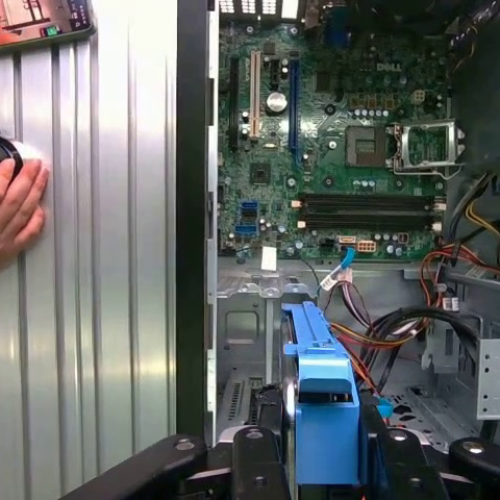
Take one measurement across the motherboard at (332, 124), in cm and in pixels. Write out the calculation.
Physical span ≈ 22.4 cm
Opposite edges: (331, 257), (334, 40)
Apparent span = √((334 − 331)² + (257 − 40)²) = 217 px
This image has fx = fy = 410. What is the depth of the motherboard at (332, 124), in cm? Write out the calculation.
Depth = focal length × physical span ÷ apparent span = 410 × 22.4 ÷ 217 = 42.3 cm
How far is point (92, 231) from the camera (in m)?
0.438
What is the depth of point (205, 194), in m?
0.273
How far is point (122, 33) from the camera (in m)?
0.430
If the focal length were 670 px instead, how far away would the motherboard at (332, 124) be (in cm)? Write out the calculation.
Depth = focal length × physical span ÷ apparent span = 670 × 22.4 ÷ 217 = 69.2 cm
